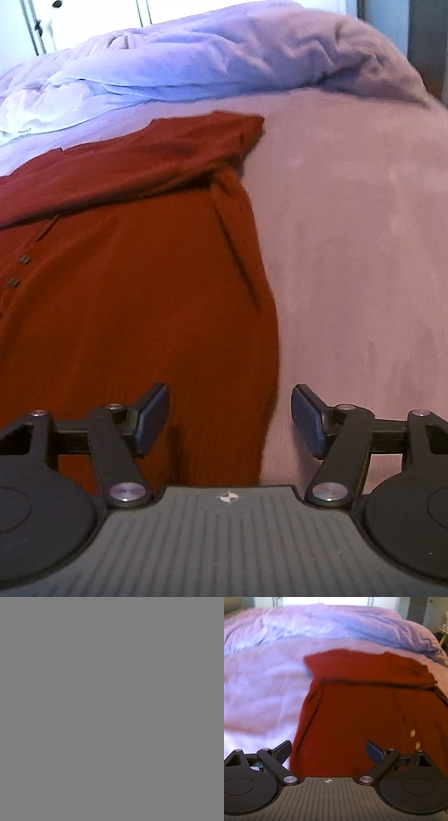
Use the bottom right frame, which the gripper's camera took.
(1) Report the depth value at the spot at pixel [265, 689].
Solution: Its depth is about 30.1 centimetres.
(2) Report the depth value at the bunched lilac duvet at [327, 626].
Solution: Its depth is about 57.2 centimetres.
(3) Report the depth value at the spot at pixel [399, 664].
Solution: Its depth is about 40.8 centimetres.
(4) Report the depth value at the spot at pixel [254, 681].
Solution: Its depth is about 32.3 centimetres.
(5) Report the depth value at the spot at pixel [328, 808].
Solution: Its depth is about 4.1 centimetres.
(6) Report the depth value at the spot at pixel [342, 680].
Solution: Its depth is about 30.9 centimetres.
